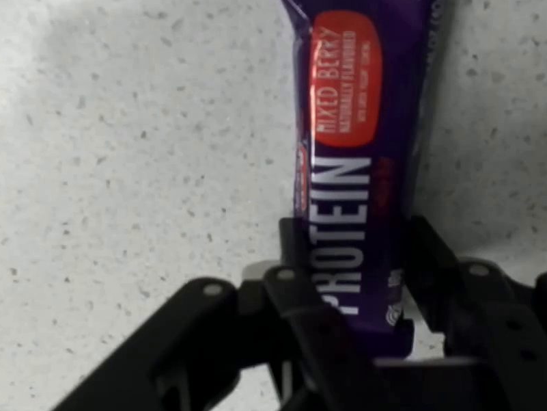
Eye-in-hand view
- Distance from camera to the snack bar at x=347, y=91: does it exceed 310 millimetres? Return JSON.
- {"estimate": false}
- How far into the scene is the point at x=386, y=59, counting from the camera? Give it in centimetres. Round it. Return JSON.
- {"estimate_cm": 13}
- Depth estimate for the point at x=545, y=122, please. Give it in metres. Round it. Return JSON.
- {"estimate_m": 0.15}
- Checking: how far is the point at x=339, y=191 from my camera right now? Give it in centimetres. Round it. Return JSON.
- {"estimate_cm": 15}
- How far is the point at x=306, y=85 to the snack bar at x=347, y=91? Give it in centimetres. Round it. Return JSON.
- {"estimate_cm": 1}
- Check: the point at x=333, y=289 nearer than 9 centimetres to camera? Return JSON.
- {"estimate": false}
